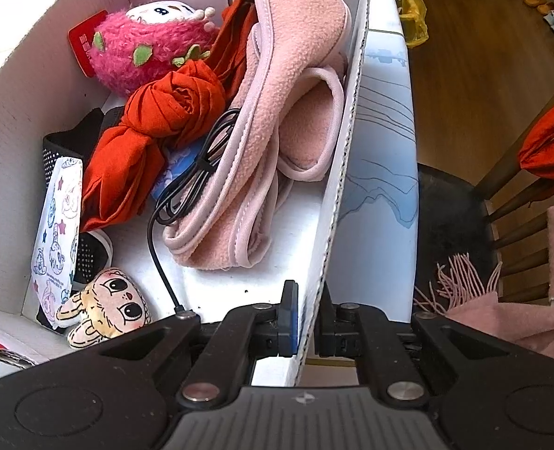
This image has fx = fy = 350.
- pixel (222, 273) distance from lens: 20.8 centimeters.
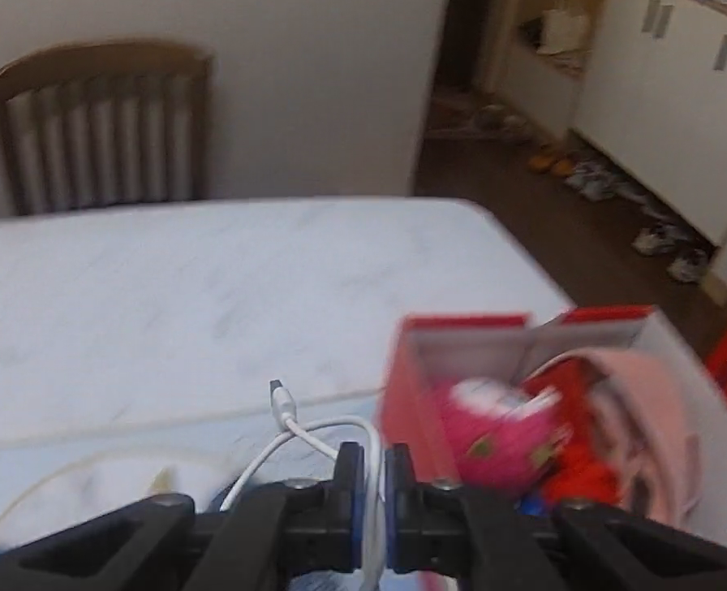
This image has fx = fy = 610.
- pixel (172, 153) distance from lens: 115.3 centimeters.
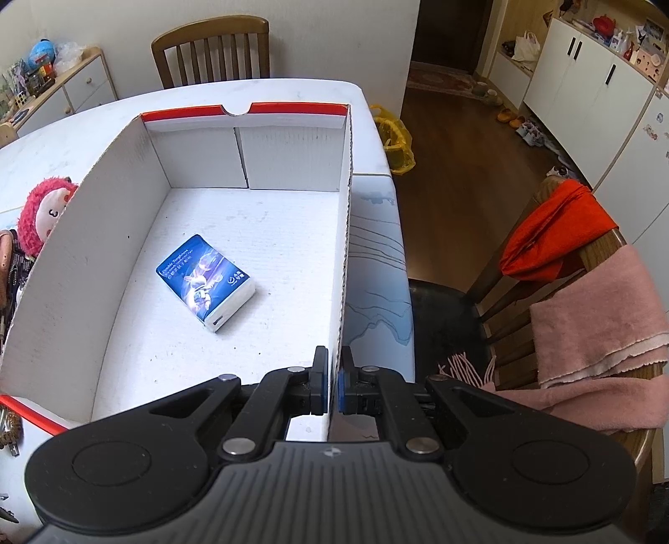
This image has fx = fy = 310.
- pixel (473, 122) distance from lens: 173.9 centimeters.
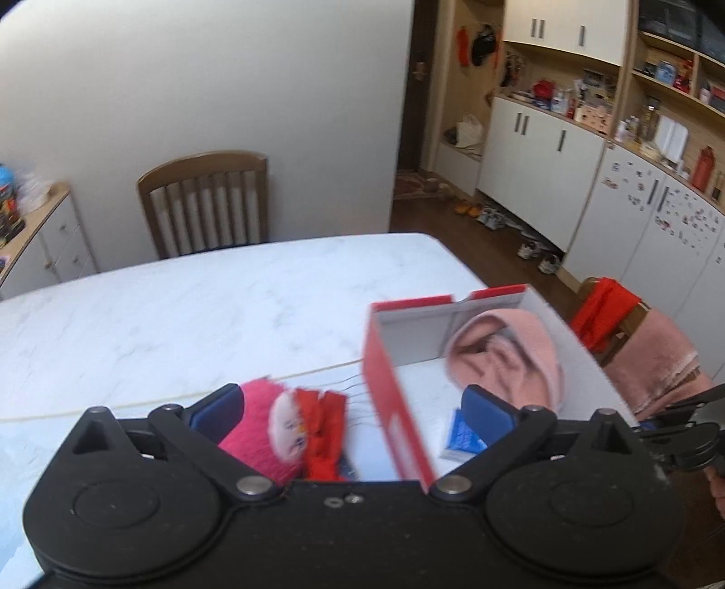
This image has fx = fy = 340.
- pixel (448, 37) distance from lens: 205.3 centimeters.
